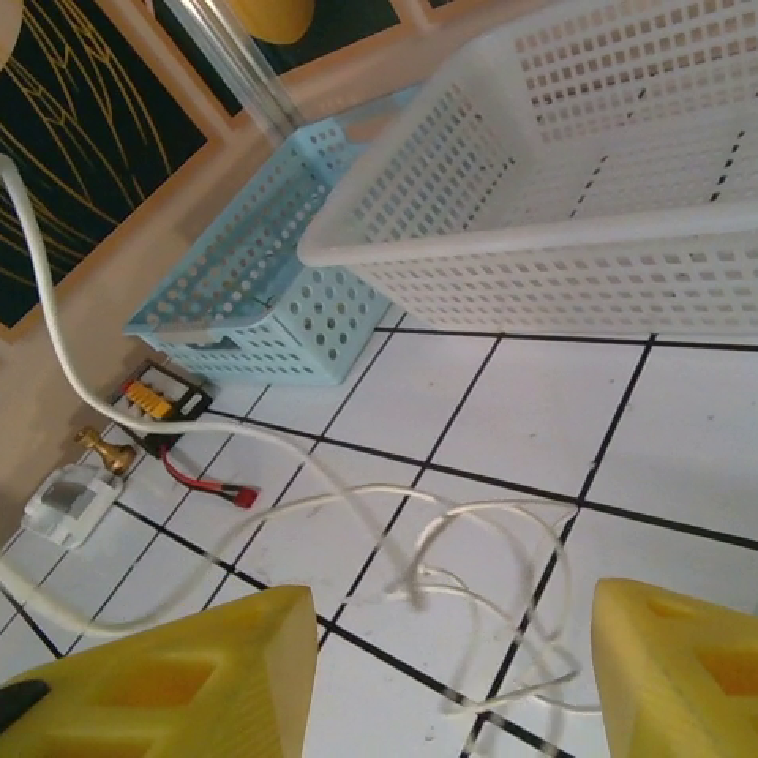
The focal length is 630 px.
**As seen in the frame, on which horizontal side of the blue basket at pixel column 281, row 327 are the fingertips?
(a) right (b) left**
a

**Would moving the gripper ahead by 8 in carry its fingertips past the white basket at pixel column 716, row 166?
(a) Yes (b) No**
b

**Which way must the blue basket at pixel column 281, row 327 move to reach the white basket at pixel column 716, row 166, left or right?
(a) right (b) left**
a

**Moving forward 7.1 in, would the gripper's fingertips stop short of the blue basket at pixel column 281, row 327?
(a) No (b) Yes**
b

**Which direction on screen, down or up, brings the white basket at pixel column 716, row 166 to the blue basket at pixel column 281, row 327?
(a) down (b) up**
a

